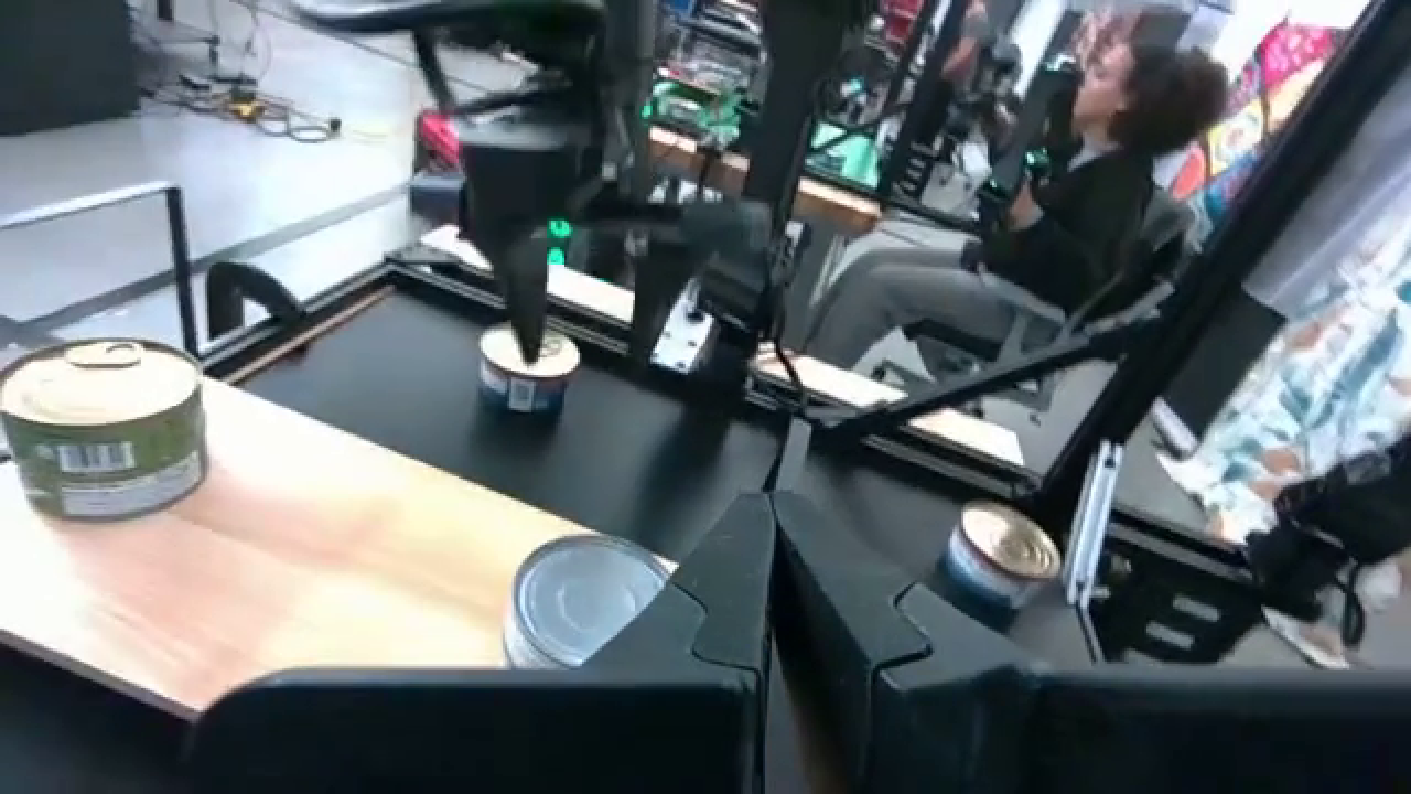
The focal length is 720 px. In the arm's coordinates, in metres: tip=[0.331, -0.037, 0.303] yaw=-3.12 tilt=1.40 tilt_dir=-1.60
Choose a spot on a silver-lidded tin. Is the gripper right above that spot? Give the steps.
Silver-lidded tin: at (587, 605)
Going straight down, the gripper lands: below the image
Offset right in the image ≈ -0.015 m
Offset up in the image ≈ 0.165 m
Image right, in the arm's axes = (cos(yaw), sin(yaw)) = (cos(-3.12), sin(-3.12)) = (-1.000, -0.022)
Image up, in the arm's axes = (-sin(yaw), cos(yaw)) = (0.022, -1.000)
Move = offset right * image right + offset up * image up = -0.015 * (-1.000, -0.022) + 0.165 * (0.022, -1.000) = (0.019, -0.165) m
Target = tip + move = (0.331, -0.037) + (0.019, -0.165) = (0.350, -0.202) m
Distance to move = sqrt(0.019^2 + (-0.165)^2) = 0.166 m
Lined up (within 0.02 m)? 0.166 >= 0.02, so no
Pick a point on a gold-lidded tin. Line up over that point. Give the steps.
Gold-lidded tin: at (100, 426)
Going straight down, the gripper lands: below the image
Offset right in the image ≈ -0.268 m
Offset up in the image ≈ 0.211 m
Image right, in the arm's axes = (cos(yaw), sin(yaw)) = (cos(-3.12), sin(-3.12)) = (-1.000, -0.022)
Image up, in the arm's axes = (-sin(yaw), cos(yaw)) = (0.022, -1.000)
Move = offset right * image right + offset up * image up = -0.268 * (-1.000, -0.022) + 0.211 * (0.022, -1.000) = (0.273, -0.205) m
Target = tip + move = (0.331, -0.037) + (0.273, -0.205) = (0.604, -0.242) m
Distance to move = sqrt(0.273^2 + (-0.205)^2) = 0.341 m
Lined up already (within 0.02 m)? 0.341 >= 0.02, so no
